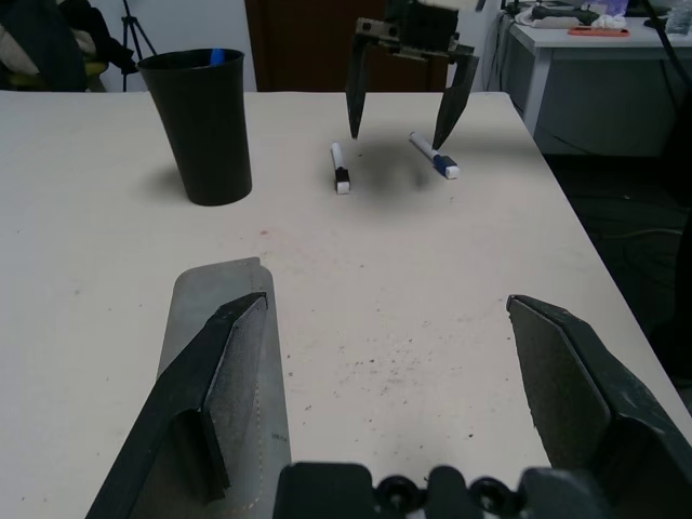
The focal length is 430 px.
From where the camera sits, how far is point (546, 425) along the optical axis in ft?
0.310

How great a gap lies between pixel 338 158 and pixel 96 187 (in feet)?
0.792

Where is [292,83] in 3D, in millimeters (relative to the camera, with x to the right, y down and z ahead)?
(-260, -839, 1988)

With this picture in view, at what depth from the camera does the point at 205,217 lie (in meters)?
0.359

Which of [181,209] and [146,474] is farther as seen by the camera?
[181,209]

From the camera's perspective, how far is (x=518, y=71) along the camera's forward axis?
1.681 metres

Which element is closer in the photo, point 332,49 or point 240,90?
point 240,90

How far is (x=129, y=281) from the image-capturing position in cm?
29.3

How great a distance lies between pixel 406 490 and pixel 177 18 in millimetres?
2218

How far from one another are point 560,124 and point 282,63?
129.5 cm

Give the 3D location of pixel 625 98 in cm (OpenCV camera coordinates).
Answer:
(119.4, -70.3, 181.1)

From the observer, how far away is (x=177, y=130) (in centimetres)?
33.2

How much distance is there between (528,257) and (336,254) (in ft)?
0.440

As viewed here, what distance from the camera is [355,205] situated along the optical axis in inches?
14.43

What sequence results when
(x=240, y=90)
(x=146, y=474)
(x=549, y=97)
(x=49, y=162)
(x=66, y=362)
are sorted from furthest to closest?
(x=549, y=97), (x=49, y=162), (x=240, y=90), (x=66, y=362), (x=146, y=474)

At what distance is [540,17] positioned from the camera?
1.292 meters

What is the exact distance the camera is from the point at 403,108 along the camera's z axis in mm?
580

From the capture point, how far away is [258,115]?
1.912 ft

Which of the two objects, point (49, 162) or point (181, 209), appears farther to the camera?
point (49, 162)

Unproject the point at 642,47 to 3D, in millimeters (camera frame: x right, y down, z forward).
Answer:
(772, -564, 1103)

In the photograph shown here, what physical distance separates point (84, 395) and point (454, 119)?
12.09 inches

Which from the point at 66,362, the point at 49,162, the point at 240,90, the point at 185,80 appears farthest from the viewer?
the point at 49,162

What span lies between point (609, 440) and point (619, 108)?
7.261 ft
